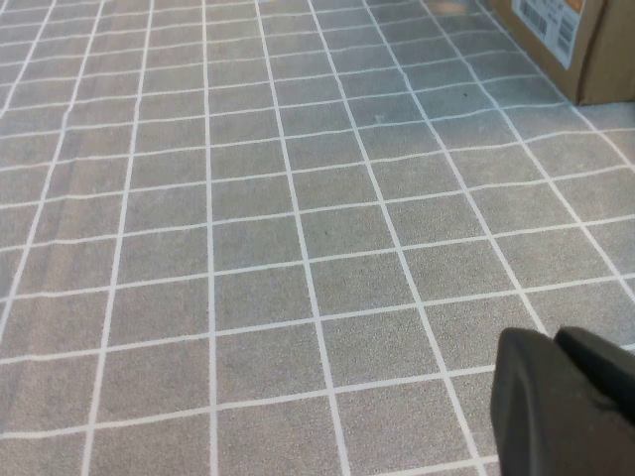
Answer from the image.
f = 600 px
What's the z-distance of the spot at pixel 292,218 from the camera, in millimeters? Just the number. 333
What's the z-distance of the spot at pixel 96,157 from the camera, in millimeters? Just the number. 384
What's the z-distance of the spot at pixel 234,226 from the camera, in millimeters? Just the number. 330
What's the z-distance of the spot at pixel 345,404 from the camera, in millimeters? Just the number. 245
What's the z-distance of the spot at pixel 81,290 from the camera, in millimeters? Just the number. 299
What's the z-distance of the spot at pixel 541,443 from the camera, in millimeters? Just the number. 76
